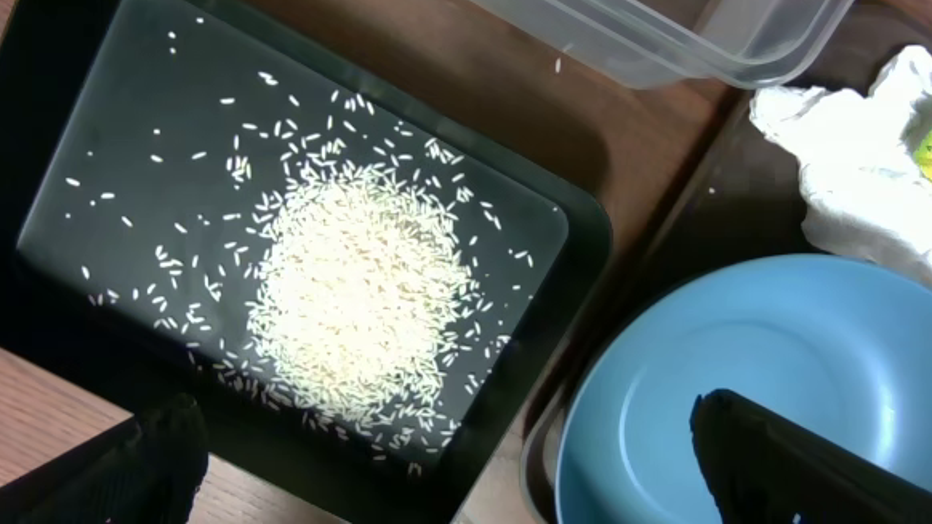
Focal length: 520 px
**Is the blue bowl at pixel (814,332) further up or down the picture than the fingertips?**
Up

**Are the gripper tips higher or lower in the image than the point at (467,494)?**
Higher

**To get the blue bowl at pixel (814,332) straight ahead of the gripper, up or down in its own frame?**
Down

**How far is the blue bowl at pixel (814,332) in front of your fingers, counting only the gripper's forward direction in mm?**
140 mm

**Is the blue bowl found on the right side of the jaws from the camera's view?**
Yep

